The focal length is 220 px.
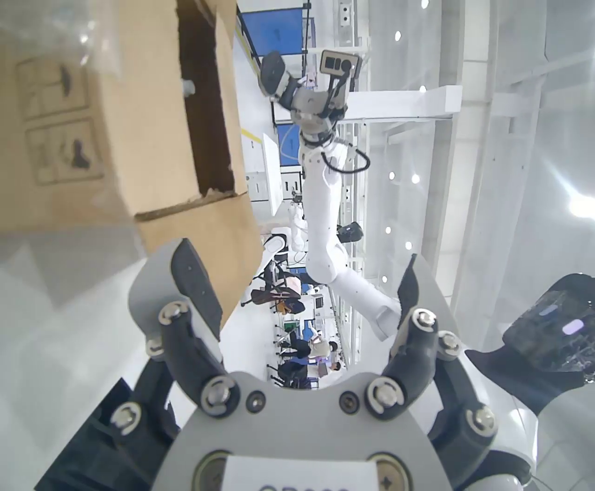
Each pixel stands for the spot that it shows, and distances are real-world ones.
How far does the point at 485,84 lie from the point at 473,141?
0.99m

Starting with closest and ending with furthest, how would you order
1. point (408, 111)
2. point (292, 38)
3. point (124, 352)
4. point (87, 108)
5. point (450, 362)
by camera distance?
point (450, 362)
point (87, 108)
point (124, 352)
point (292, 38)
point (408, 111)

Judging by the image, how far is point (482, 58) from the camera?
3535 millimetres

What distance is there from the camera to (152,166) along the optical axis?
15.3 cm

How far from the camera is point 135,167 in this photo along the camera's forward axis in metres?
0.14

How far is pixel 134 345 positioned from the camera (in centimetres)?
32.7

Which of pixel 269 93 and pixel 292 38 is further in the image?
pixel 292 38

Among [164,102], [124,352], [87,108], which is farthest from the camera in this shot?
[124,352]

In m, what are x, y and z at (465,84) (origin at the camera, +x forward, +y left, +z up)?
(3.724, -2.893, 2.878)

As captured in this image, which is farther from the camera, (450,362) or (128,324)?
(128,324)

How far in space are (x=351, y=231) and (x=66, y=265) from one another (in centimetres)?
209.9

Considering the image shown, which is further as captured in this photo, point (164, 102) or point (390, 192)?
point (390, 192)

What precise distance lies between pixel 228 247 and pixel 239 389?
242mm

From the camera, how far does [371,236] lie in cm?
656.6

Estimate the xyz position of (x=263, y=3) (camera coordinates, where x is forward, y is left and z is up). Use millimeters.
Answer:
(2713, 529, 3194)

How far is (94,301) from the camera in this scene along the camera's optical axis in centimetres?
26.5

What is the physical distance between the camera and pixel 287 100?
34.3cm

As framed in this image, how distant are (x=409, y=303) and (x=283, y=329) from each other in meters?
5.48

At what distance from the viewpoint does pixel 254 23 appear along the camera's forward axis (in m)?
3.06

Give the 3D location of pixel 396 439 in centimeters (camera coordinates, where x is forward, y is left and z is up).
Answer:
(5.0, -2.2, -4.6)

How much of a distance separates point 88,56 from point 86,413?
0.35 meters

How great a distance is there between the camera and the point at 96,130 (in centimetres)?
11.6

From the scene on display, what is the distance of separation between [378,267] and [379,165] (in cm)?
300.0
